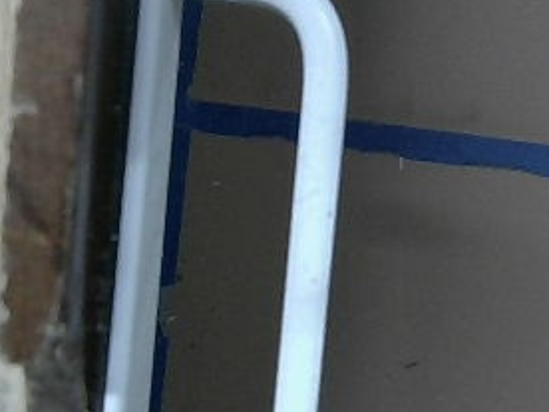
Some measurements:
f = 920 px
* **the spot at [357, 279] distance to camera:** 28.1 cm
* **the spot at [522, 285] distance to camera:** 27.1 cm
* **estimated 3D distance, the spot at [34, 94] to the spot at [357, 279]:** 17.4 cm
* **camera range to the spot at [548, 237]:** 26.8 cm
